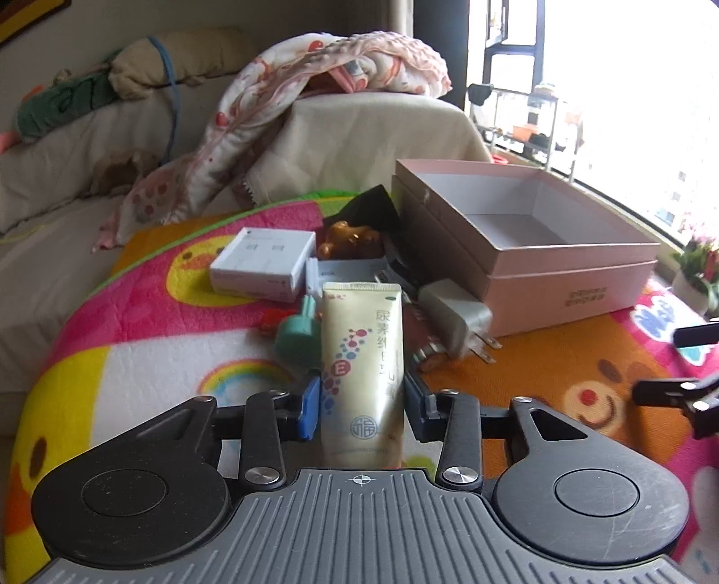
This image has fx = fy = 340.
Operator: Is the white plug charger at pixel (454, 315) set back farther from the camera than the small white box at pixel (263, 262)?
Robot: no
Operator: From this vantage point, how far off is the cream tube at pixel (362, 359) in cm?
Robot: 11.8cm
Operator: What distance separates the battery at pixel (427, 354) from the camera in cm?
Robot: 17.9cm
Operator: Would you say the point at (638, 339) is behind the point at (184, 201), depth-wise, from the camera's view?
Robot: no
